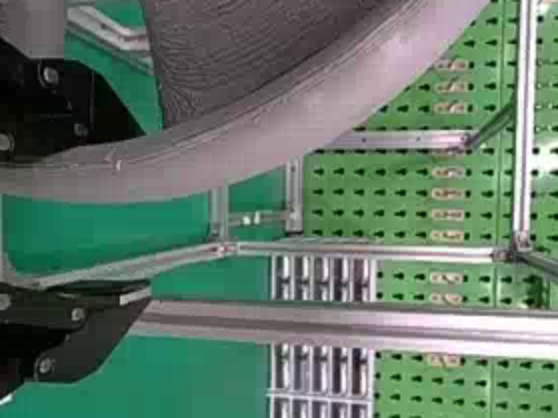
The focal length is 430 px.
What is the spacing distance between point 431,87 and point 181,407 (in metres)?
0.842

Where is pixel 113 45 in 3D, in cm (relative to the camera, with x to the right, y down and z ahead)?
(-14.6, -14.6, 40.8)

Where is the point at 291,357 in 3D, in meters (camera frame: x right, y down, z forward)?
(0.027, 0.318, 0.920)

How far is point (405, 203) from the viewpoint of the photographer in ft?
3.295

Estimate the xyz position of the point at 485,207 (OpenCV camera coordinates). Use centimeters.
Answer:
(47.9, -0.5, 95.5)

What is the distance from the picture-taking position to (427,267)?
0.988 m

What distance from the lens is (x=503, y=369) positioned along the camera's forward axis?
943 millimetres

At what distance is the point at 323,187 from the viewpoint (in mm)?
1057

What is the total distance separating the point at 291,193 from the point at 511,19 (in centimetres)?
64.6

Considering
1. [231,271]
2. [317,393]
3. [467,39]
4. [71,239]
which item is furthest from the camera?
[467,39]

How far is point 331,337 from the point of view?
219 mm

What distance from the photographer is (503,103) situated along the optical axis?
944 millimetres

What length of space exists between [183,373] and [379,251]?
302mm

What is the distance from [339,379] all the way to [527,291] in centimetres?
47.6

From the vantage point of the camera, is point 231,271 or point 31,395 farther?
point 231,271

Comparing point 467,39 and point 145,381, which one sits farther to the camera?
point 467,39

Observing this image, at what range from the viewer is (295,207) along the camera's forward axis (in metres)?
1.039

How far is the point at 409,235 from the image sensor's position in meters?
1.002

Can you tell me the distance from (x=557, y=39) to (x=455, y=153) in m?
0.340

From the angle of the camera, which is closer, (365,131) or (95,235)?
(95,235)

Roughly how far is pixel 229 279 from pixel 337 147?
1.478 ft

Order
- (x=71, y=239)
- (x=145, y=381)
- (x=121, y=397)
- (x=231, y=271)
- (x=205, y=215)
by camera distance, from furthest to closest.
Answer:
(x=231, y=271) > (x=205, y=215) > (x=145, y=381) > (x=121, y=397) > (x=71, y=239)

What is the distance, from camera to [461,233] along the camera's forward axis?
0.969 metres
